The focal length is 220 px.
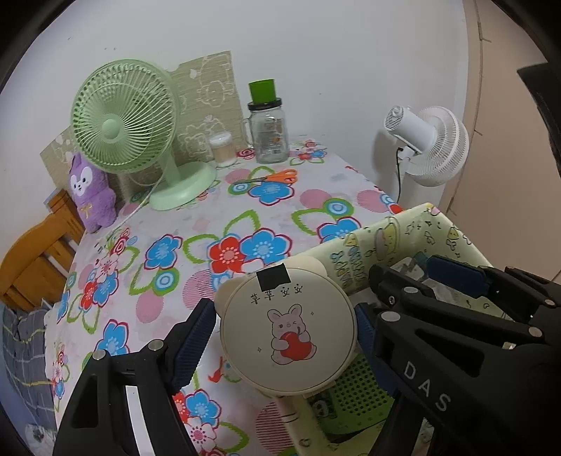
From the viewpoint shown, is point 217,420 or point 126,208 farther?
point 126,208

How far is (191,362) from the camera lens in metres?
0.077

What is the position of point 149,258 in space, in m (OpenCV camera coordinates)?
(-0.227, 0.022, 0.316)

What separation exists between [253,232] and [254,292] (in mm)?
209

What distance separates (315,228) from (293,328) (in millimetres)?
218

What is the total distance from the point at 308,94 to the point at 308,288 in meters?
0.584

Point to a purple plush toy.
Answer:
[92, 193]

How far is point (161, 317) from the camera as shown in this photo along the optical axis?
0.242 meters

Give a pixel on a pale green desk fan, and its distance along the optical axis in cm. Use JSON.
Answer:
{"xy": [123, 119], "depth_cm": 21.7}

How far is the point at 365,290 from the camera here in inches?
8.15

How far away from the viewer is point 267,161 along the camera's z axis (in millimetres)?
458

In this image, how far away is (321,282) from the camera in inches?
4.80

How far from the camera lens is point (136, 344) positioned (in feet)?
0.709

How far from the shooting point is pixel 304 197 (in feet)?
1.187

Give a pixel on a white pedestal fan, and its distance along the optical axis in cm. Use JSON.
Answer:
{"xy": [426, 144], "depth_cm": 49.9}

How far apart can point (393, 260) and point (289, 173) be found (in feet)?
0.960

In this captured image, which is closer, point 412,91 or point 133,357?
point 133,357

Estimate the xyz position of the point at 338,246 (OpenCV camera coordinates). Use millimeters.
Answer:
(42, 1, 161)

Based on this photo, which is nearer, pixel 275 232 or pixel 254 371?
pixel 254 371

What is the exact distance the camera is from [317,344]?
10.1 cm
